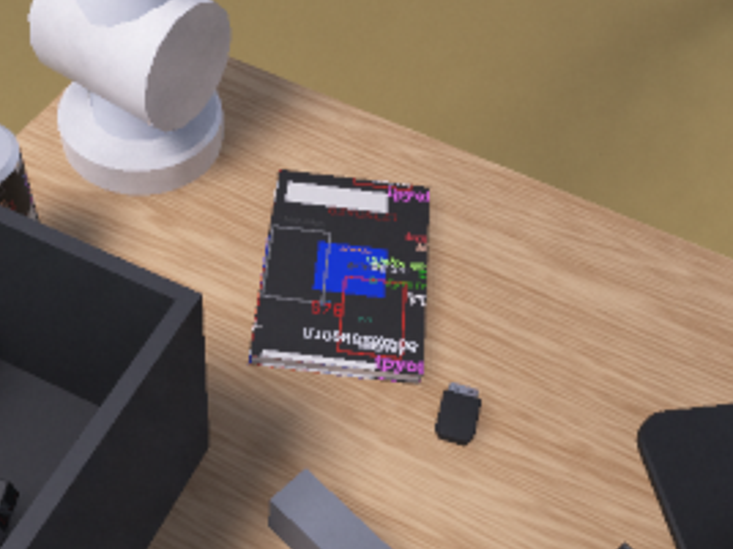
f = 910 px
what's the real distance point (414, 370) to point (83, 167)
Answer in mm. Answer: Around 300 millimetres
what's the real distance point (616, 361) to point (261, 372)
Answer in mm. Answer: Around 255 millimetres
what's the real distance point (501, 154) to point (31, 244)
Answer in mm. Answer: Around 1308 millimetres
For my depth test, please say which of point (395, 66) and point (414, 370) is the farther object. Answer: Point (395, 66)
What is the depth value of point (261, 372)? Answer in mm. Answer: Around 626 millimetres
